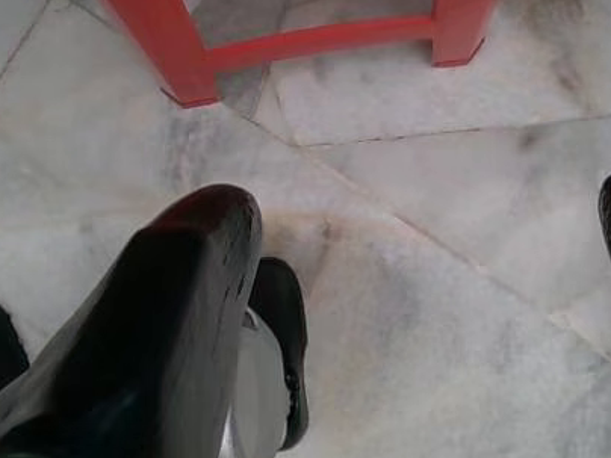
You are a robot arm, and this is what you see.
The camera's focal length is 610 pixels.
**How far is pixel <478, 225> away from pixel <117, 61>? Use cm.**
It comes to 42.0 cm.

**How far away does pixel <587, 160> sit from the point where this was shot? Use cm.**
Close to 62.7 cm.

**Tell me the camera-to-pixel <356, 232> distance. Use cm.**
The depth is 64.2 cm.

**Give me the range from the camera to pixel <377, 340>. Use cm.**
64.6 cm or so.

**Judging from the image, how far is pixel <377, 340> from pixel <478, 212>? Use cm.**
Around 17.1 cm.

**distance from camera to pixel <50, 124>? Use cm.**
It's roughly 66.2 cm from the lens.

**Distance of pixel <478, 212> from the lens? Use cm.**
63.4 cm.

